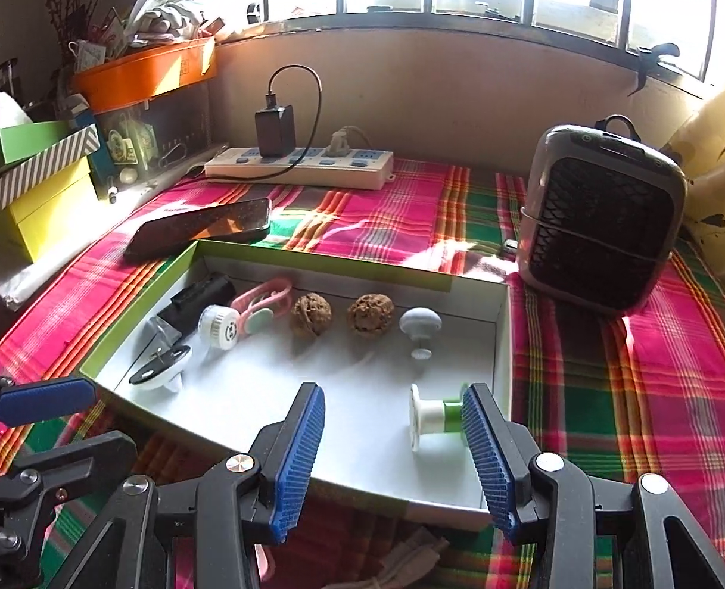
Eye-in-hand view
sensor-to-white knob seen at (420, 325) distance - 22 cm
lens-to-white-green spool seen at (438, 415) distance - 16 cm
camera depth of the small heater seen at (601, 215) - 20 cm
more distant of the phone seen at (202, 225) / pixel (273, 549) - the phone seen at (202, 225)
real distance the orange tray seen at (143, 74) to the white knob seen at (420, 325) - 52 cm
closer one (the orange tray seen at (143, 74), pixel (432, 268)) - pixel (432, 268)
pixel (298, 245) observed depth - 33 cm
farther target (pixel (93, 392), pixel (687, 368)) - pixel (687, 368)
